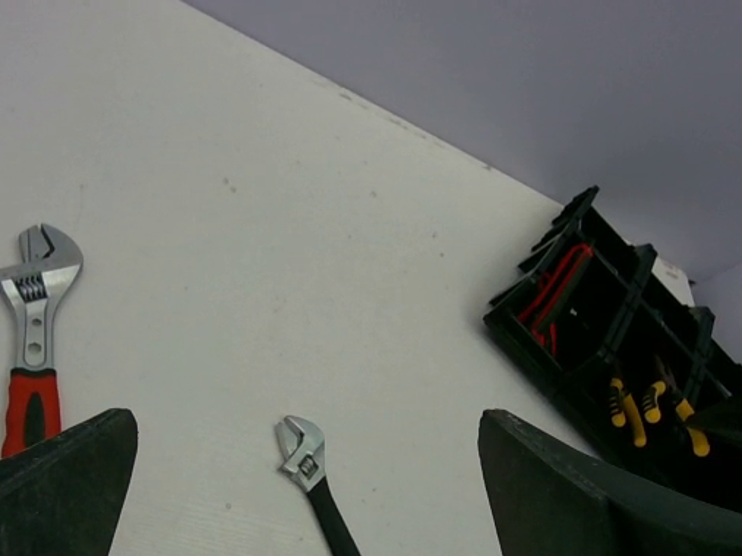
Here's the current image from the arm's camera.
As a diptych made by cutting this image in two, which panel omits the red-handled adjustable wrench at pixel (34,286), left or right?

right

In the camera's view, shifting the gripper which way, left or right, would widen the sideways gap to the red handle at pixel (34,413)?

right

From the camera's perspective, should a hand pushing the red-handled adjustable wrench at pixel (34,286) sideways away from the gripper start on its left or right side?

right

If this photo were mirrored horizontally, on which side of the gripper would the red handle at pixel (34,413) appear, left or right?

right

